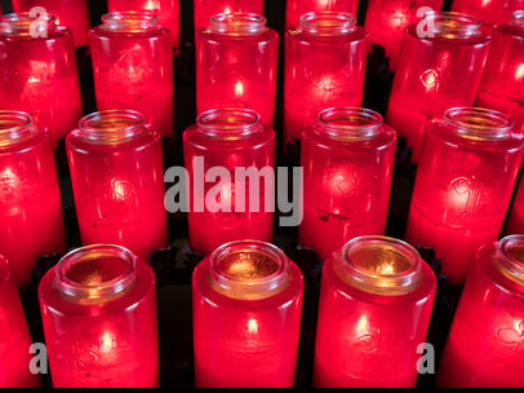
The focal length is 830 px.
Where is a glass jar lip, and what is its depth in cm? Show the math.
Position in the image: (101, 287)
Edge pixels: (53, 283), (136, 268)
Size in the image = √((136 − 53)² + (283 − 268)²) = 84 px
Actual size ≈ 6.0 cm
Distance = focal length × actual size / size in the image = 830 × 6.0 / 84 = 59.3 cm
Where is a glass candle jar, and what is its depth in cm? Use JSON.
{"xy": [9, 188], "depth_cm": 71.5}
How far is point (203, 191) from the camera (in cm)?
72.4
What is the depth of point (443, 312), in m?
0.713
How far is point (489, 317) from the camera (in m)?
0.621
